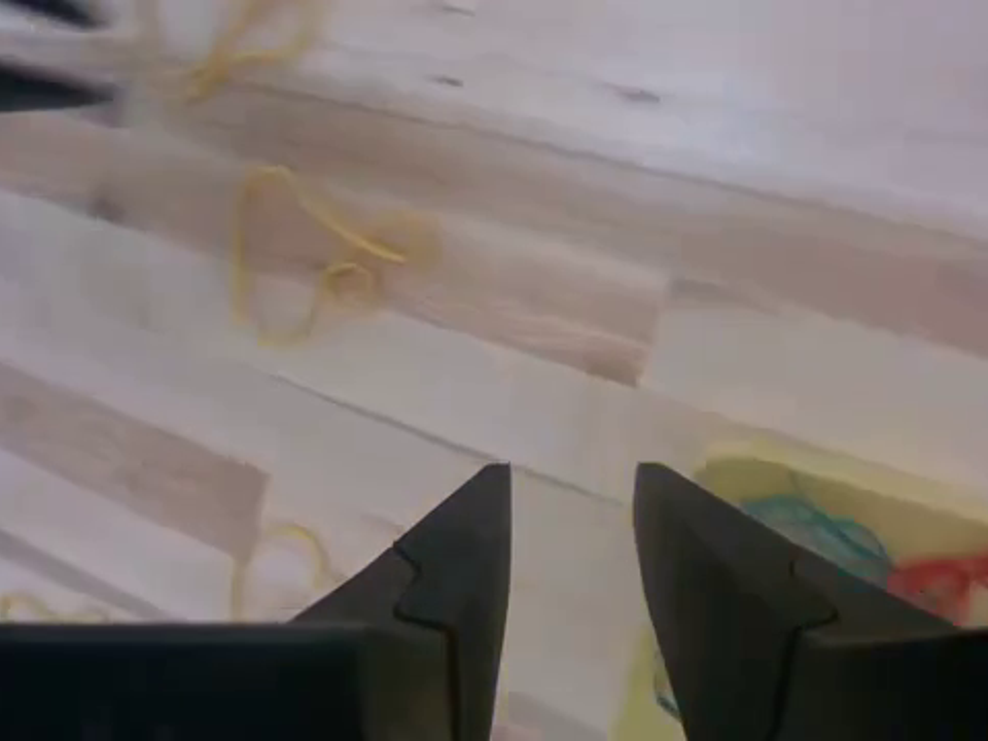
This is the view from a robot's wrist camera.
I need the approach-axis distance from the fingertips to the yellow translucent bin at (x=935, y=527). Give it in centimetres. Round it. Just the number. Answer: 10
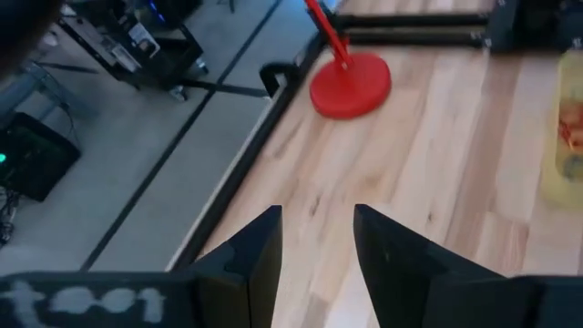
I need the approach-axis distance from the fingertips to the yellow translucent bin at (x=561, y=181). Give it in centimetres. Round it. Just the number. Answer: 22
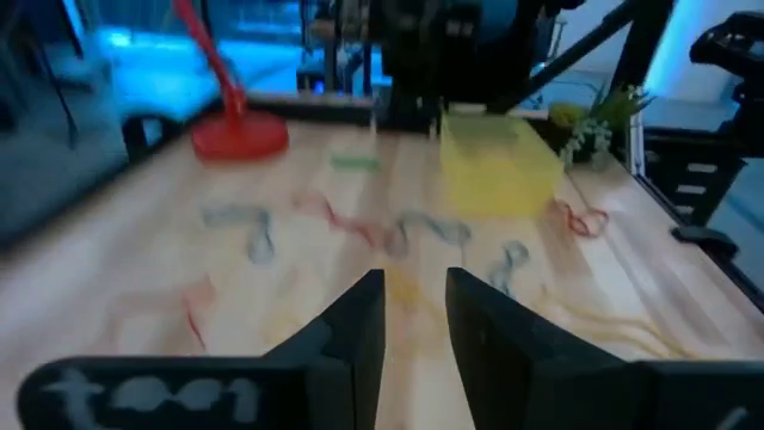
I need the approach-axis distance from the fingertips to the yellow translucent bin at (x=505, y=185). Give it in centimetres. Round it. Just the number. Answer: 35
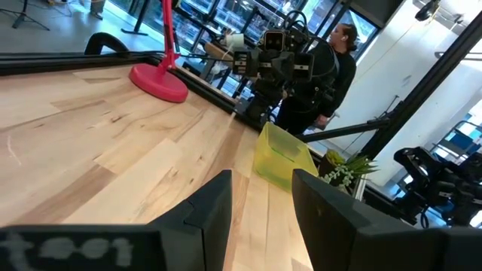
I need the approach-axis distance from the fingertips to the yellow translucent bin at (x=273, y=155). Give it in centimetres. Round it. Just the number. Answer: 36
